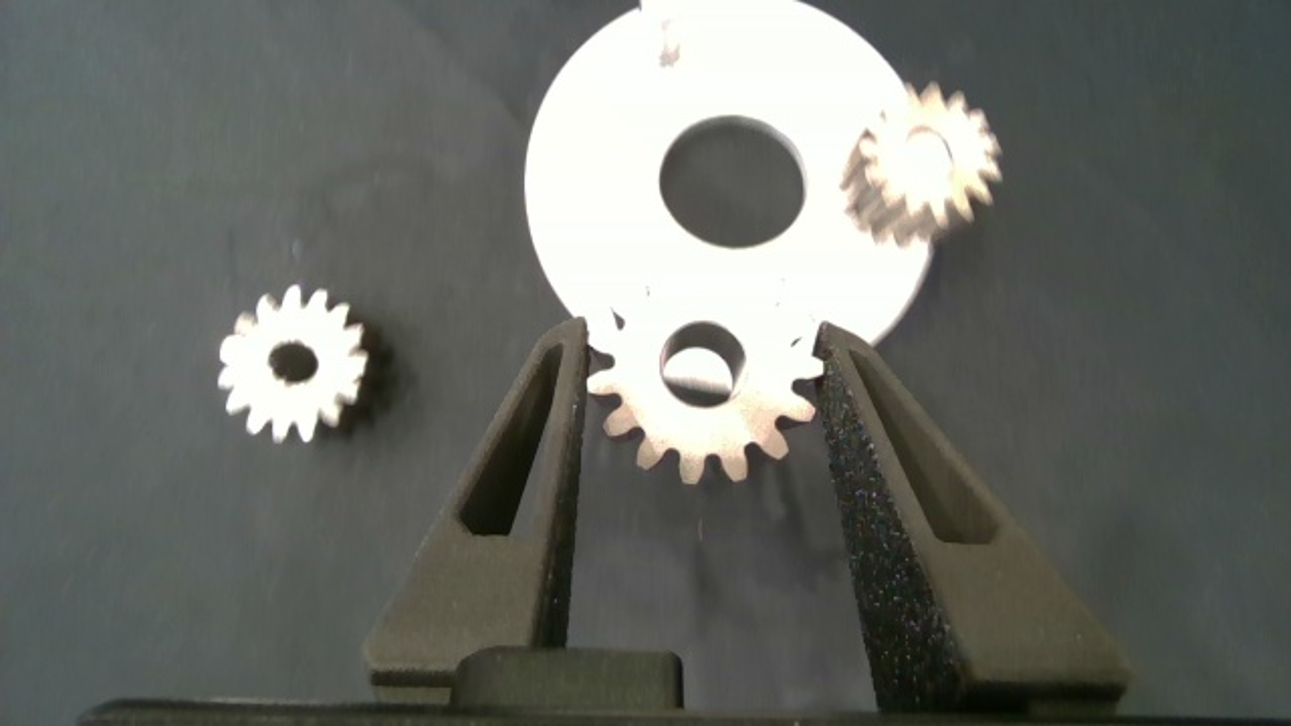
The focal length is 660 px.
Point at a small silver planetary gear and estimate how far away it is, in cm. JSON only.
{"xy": [700, 420], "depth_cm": 11.0}
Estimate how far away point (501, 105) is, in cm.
22.8
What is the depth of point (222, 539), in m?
0.206
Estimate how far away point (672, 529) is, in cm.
21.3
